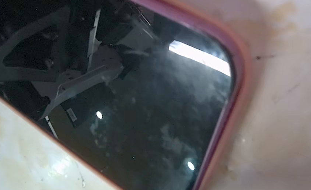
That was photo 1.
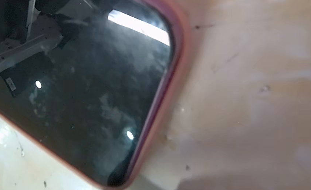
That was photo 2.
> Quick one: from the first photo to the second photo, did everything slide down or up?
up
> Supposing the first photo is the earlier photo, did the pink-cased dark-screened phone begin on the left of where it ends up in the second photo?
no
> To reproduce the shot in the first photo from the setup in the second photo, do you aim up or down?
up
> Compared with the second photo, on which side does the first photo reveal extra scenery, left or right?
left
